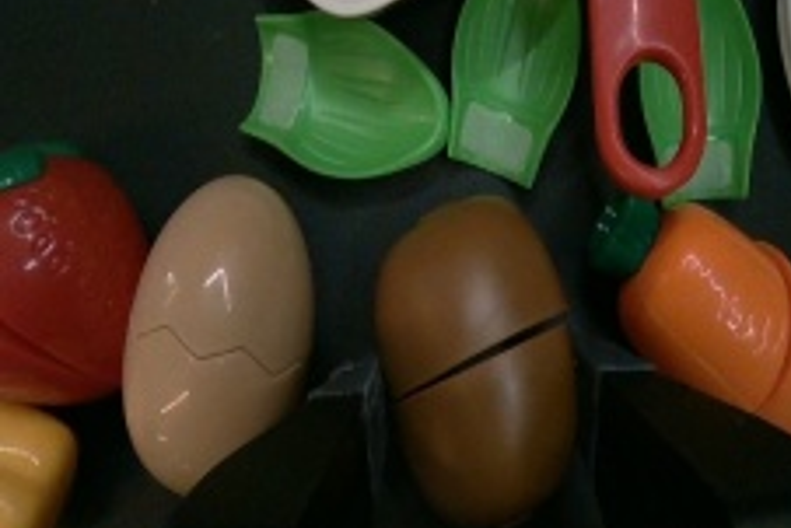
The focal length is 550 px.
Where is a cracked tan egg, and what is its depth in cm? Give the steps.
Position in the image: (222, 316)
Opposite edges: (127, 333), (309, 333)
Span in pixels = 309 - 127 = 182 px
Actual span ~ 4.0 cm
Distance = focal length * actual span / span in pixels = 550 * 4.0 / 182 = 12.1 cm
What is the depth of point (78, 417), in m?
0.16
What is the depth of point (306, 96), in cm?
15.5
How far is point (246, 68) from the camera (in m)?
0.16
